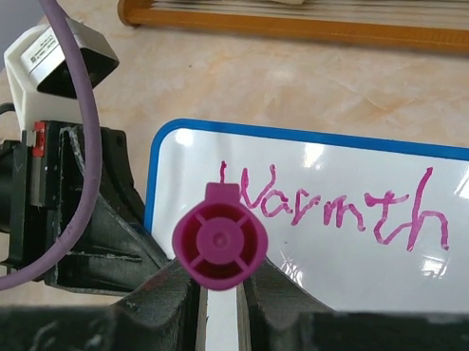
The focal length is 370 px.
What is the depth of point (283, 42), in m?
0.430
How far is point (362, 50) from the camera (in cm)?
39.2
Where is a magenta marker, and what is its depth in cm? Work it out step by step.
Location: (220, 242)
Endpoints: (197, 205), (243, 280)
Size in pixels = sqrt((243 - 197)^2 + (280 - 205)^2) = 88 px
Real size ≈ 1.8 cm
Depth = focal length * real size / size in pixels = 370 * 1.8 / 88 = 7.6 cm
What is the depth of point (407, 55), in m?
0.373
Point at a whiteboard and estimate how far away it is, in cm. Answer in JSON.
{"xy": [379, 225], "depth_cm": 18.0}
